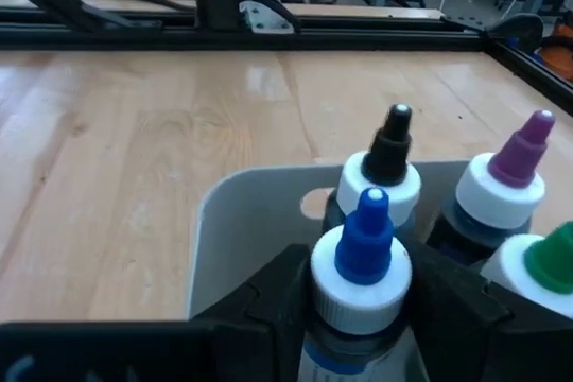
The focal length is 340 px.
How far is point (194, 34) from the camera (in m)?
0.356
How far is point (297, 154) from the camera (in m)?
0.262
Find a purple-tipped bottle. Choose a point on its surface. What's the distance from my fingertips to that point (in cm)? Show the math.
Where the fingertips would meet: pixel (355, 251), depth ≈ 10.9 cm
Purple-tipped bottle: pixel (486, 212), depth ≈ 11.6 cm
Ahead = object depth - fingertip depth = 11.6 - 10.9 = 0.7 cm
Right of the fingertips ≈ 4.5 cm
Down from the fingertips ≈ -1.2 cm
Distance = √(ahead² + right² + down²) = √(0.7² + 4.5² + (-1.2)²) = 4.7 cm
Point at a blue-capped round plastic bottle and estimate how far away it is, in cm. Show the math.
Position in the image: (361, 266)
Opposite edges: (313, 282), (406, 291)
Apparent span = √((406 - 313)² + (291 - 282)²) = 93 px
Physical span ≈ 2.3 cm
Depth = focal length × physical span / apparent span = 340 × 2.3 / 93 = 8.4 cm
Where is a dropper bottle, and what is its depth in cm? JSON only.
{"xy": [538, 265], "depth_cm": 8.8}
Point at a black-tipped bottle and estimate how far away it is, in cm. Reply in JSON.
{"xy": [378, 168], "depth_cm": 10.0}
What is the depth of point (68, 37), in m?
0.322
